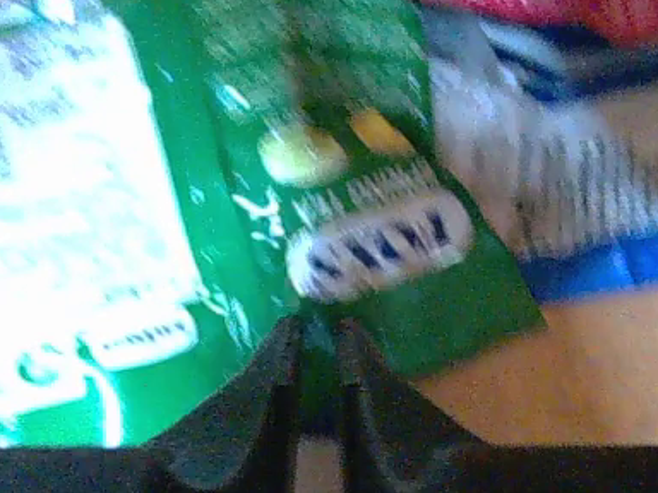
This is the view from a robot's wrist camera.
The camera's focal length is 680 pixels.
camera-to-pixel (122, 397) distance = 13 centimeters
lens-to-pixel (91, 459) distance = 3 centimeters
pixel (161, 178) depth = 14 centimeters
